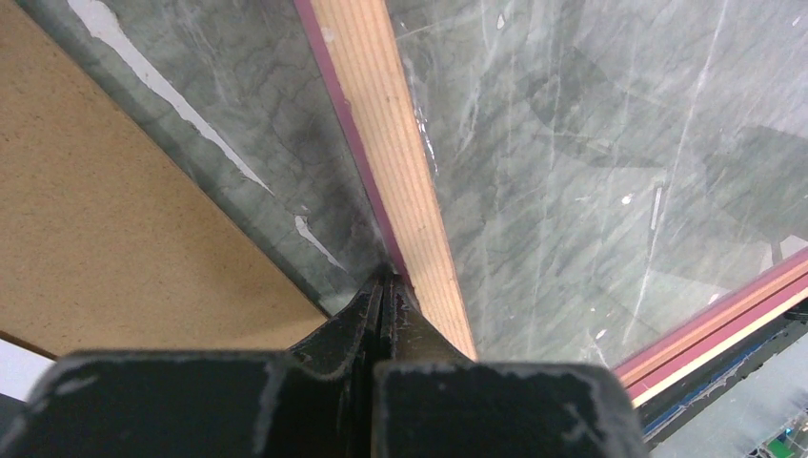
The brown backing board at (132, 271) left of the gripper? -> yes
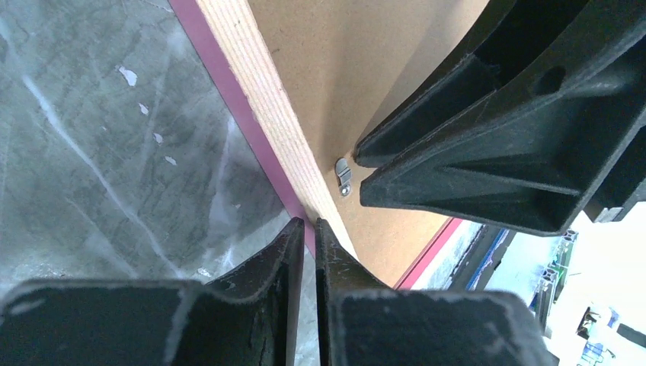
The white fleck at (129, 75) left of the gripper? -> yes
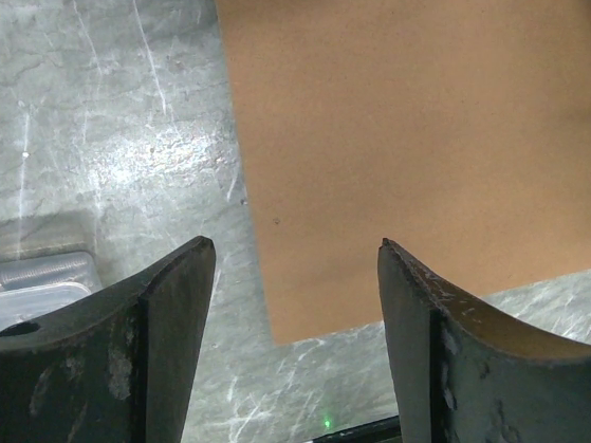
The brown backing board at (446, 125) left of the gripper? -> no
